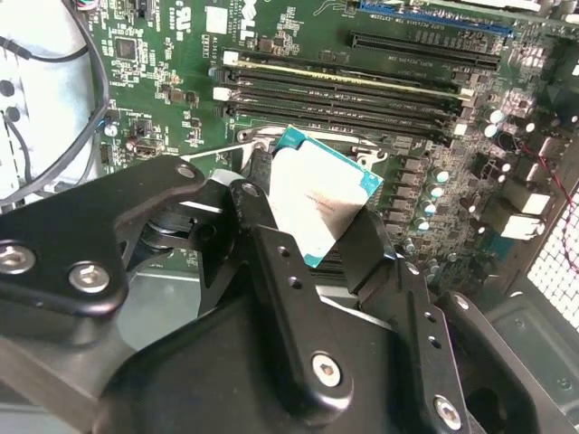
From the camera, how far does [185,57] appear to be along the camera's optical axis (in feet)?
0.710

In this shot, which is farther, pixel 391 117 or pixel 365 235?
pixel 391 117

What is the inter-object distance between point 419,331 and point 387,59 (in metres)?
0.184

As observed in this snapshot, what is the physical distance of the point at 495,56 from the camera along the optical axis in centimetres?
21.1

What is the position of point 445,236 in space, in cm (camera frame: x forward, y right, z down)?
(28.4, 12.5, 1.7)

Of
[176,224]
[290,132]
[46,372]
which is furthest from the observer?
[290,132]

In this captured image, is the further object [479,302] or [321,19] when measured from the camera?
[479,302]

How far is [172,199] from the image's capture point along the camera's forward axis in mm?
95

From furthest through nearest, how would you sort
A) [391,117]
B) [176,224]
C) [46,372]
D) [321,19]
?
[391,117] > [321,19] > [176,224] > [46,372]

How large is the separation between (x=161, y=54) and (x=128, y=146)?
62mm

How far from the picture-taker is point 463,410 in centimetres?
7.0

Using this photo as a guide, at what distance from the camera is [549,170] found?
9.39 inches

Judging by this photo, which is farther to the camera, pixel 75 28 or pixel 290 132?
pixel 75 28

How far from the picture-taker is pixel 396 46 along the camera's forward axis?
0.684ft

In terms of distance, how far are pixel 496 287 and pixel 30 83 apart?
364 millimetres

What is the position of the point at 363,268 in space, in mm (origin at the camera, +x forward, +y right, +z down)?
(133, 28, 20)

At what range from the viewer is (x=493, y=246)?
0.283 metres

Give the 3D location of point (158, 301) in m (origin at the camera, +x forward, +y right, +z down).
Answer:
(0.266, -0.096, 0.064)

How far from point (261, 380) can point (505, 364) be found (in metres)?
0.068

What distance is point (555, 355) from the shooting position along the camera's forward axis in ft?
0.690

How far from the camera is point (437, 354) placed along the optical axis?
81 mm

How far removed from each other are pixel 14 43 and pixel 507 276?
370 mm
